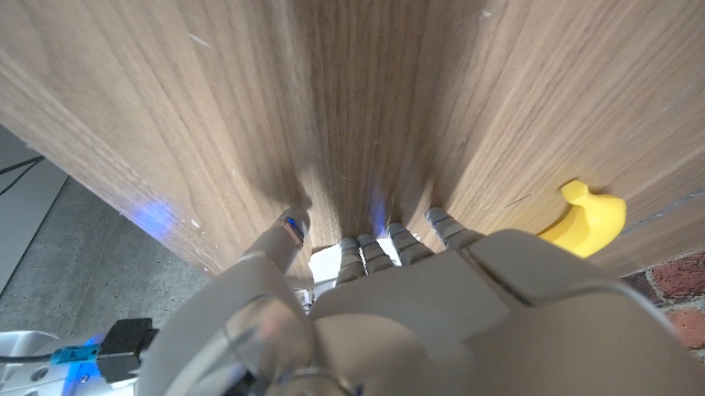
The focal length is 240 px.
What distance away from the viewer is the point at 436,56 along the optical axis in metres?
0.089

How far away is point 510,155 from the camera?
0.428 ft

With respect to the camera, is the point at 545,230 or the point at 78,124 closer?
the point at 78,124

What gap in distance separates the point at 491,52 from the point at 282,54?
0.076 m

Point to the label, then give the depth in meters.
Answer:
[328, 264], 0.192 meters

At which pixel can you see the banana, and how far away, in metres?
[583, 216], 0.166 metres

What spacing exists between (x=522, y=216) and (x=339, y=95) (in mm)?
159

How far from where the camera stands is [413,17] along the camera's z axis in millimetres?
79

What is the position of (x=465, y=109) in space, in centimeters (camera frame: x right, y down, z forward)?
(5.2, -3.8, 10.7)

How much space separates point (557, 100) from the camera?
10.9 centimetres

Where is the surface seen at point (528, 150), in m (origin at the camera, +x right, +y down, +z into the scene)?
(0.095, -0.026, 0.129)

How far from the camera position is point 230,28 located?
77 millimetres

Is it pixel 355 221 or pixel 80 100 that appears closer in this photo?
pixel 80 100

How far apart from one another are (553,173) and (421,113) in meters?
0.099

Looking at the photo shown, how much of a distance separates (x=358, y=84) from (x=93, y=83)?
0.303 feet

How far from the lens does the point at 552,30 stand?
0.287 feet

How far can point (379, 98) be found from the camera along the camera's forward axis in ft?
0.325

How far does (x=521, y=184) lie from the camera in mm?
149

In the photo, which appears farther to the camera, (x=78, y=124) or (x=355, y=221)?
(x=355, y=221)
